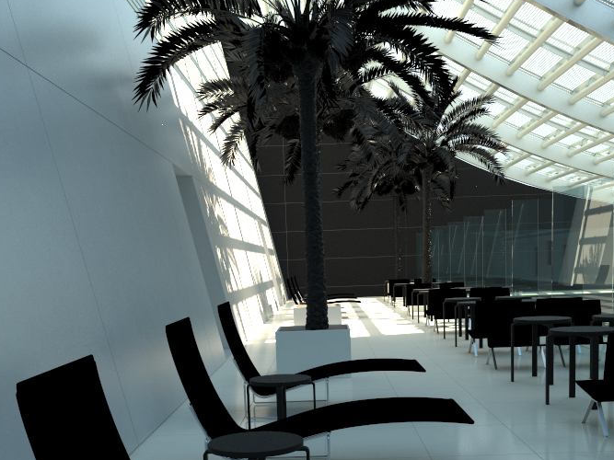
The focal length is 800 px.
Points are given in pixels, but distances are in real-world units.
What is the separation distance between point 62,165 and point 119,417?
222cm

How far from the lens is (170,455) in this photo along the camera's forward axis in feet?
20.9

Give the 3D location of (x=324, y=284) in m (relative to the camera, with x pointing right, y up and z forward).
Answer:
(0.24, -0.76, 11.21)

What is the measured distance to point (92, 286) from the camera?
6866 mm

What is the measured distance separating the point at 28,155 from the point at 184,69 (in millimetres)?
12988

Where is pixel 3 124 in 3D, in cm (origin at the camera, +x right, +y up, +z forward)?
(-215, 73, 593)

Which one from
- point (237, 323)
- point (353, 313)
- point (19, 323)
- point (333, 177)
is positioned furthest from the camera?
point (333, 177)

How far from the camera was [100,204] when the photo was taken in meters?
7.97

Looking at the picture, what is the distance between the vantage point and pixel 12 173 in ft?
19.0

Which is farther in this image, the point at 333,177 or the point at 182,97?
the point at 333,177

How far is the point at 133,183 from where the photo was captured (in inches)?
386

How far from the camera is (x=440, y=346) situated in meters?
14.1

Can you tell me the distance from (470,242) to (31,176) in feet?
55.7

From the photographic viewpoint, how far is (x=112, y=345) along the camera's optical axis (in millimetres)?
6927

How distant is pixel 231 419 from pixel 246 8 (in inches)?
247

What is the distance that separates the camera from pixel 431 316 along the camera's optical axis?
19.9m

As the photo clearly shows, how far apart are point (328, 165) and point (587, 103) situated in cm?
1455

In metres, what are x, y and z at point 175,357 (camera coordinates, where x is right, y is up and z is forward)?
(-0.88, -0.84, 5.28)

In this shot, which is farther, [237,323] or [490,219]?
[490,219]

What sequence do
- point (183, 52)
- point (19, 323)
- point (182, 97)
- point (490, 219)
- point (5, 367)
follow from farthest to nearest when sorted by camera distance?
point (490, 219) > point (182, 97) > point (183, 52) > point (19, 323) > point (5, 367)

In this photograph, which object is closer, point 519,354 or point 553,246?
point 519,354

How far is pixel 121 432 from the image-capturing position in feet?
21.0

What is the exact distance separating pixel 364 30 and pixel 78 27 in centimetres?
374
